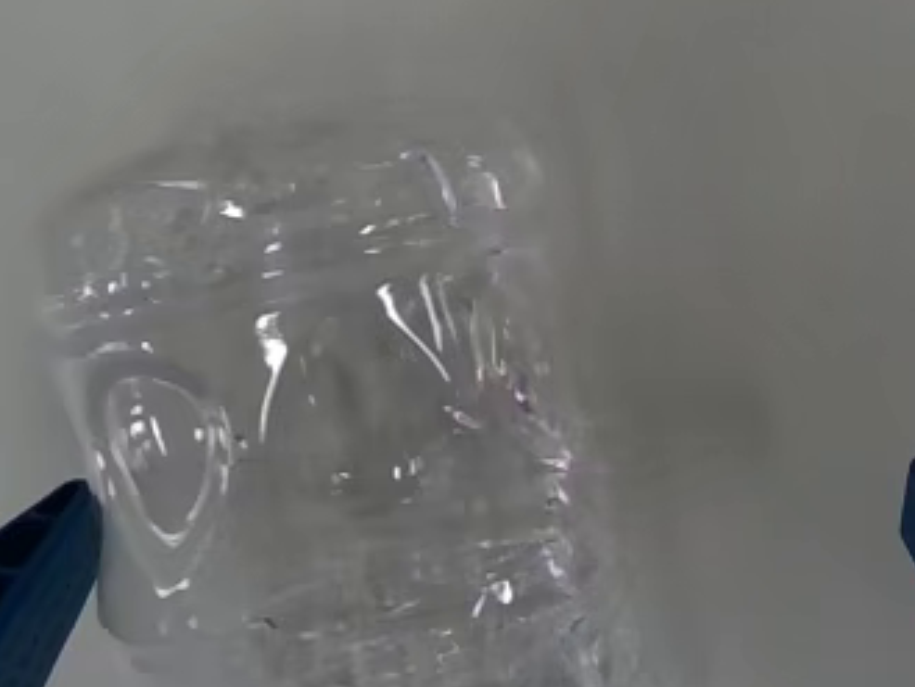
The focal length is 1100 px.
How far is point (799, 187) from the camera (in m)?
0.162
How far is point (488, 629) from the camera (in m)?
0.163
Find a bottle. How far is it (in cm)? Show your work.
Pixel: (354, 604)
Endpoints: (133, 668), (601, 570)
Size in pixels = sqrt((601 - 133)^2 + (668 - 570)^2) = 478 px
Physical size: about 7.5 cm
Distance = focal length * physical size / size in pixels = 1100 * 7.5 / 478 = 17.3 cm
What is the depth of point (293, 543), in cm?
16.8
